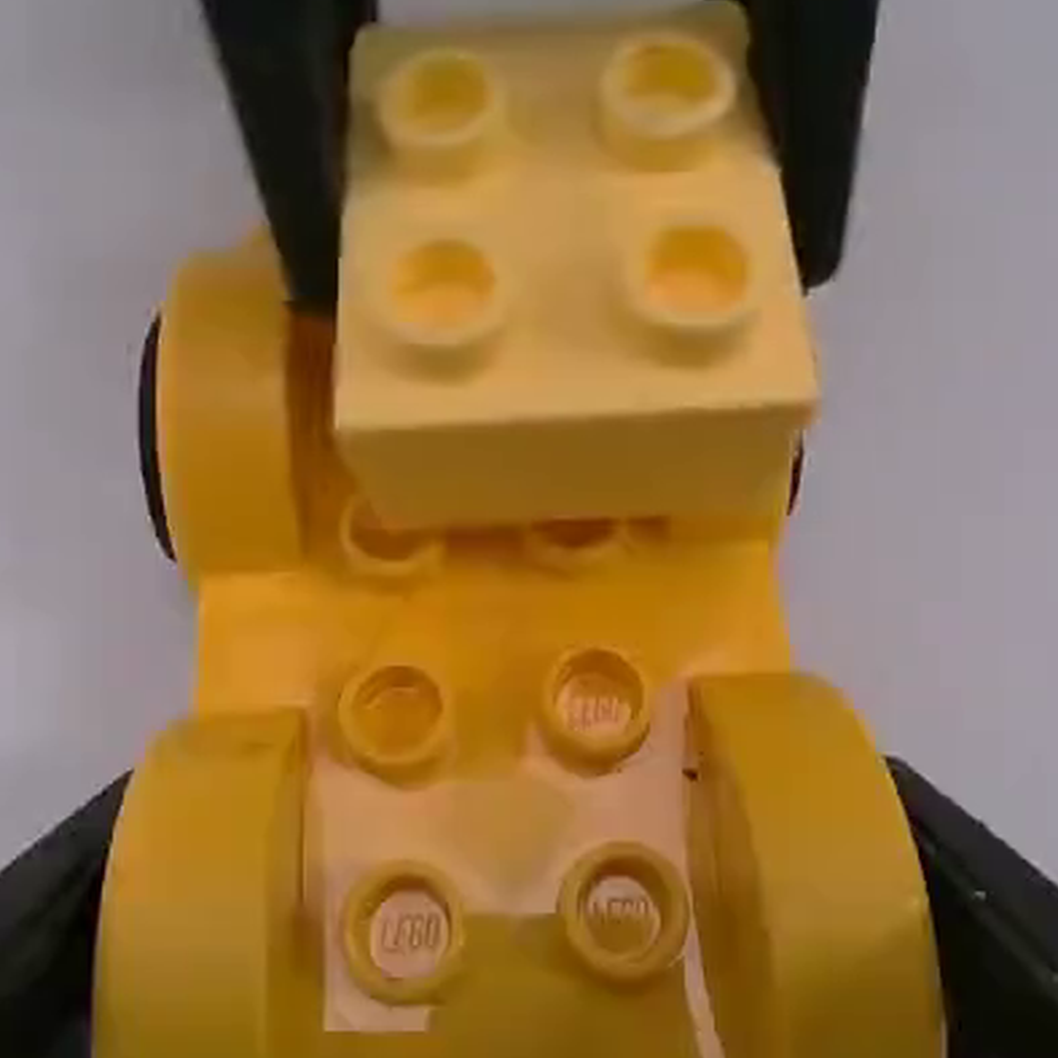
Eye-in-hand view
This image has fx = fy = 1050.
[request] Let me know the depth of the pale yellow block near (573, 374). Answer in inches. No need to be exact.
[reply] Somewhere near 3 inches.
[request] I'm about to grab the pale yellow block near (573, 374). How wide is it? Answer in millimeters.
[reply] 32 millimeters, roughly.
